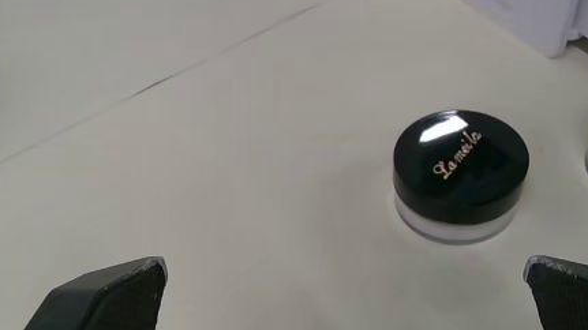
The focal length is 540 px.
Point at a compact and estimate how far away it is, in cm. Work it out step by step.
Location: (460, 160)
Edge pixels: (394, 176), (525, 176)
Apparent span = 525 - 394 = 131 px
True span ≈ 5.0 cm
Depth = focal length · true span / apparent span = 540 · 5.0 / 131 = 20.6 cm
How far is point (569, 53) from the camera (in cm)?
27.5
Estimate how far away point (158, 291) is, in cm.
9.7
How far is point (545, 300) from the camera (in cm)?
9.6
